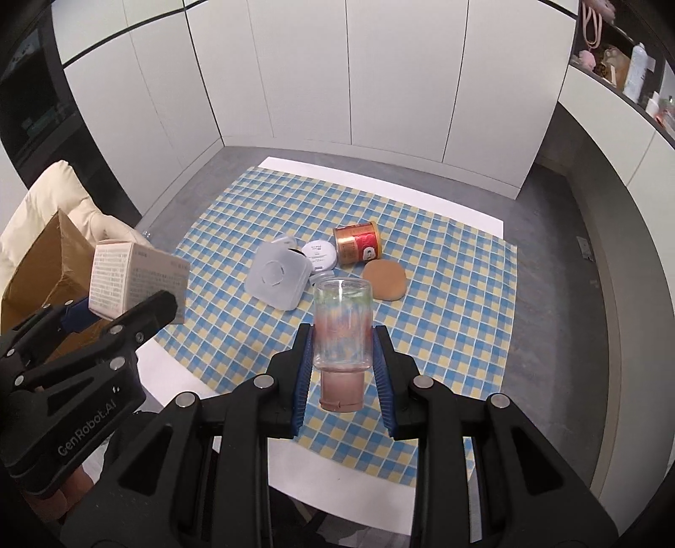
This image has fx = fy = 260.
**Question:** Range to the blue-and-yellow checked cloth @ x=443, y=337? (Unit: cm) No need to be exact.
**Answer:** 32 centimetres

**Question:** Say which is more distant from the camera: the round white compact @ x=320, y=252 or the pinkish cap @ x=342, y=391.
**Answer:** the round white compact

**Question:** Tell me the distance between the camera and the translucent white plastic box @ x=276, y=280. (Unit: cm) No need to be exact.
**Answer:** 33 centimetres

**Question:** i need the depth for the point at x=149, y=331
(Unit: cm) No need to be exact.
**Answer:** 10 centimetres

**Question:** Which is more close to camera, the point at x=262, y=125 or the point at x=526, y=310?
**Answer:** the point at x=526, y=310

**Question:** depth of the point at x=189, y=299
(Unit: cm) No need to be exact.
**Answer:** 36 centimetres

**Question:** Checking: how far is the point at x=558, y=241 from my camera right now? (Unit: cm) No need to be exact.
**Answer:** 94 centimetres

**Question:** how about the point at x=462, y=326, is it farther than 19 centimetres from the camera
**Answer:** yes

